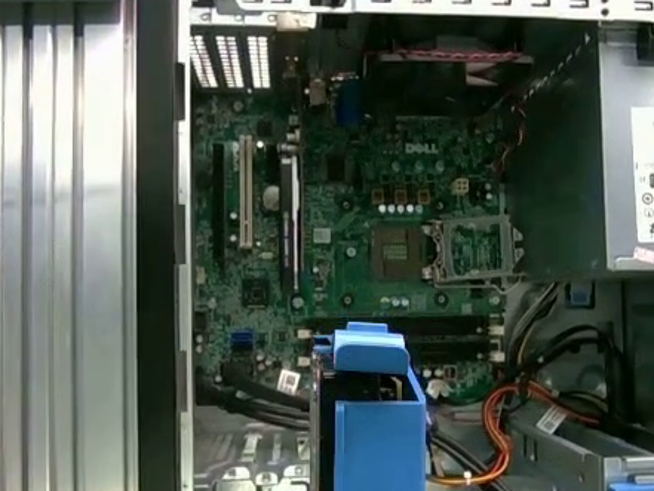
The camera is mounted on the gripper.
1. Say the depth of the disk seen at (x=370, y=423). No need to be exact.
About 121 mm.
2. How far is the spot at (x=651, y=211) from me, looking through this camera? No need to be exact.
Maybe 337 mm.
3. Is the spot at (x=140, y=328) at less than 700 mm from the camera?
yep
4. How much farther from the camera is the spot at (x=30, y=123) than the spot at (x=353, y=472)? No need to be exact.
Roughly 353 mm farther from the camera.
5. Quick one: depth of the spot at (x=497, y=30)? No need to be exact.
Its depth is about 336 mm.
